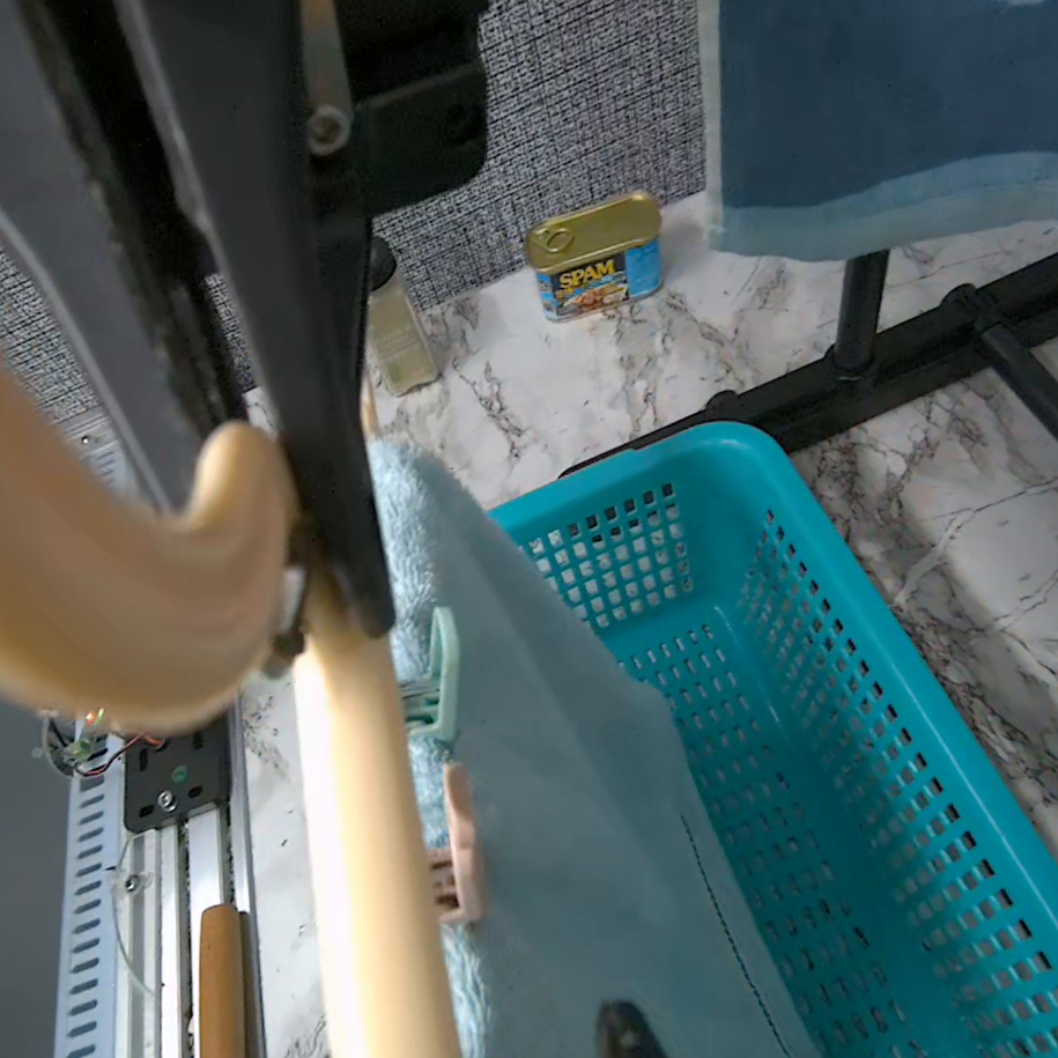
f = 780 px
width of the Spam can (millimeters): 92
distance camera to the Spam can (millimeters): 574
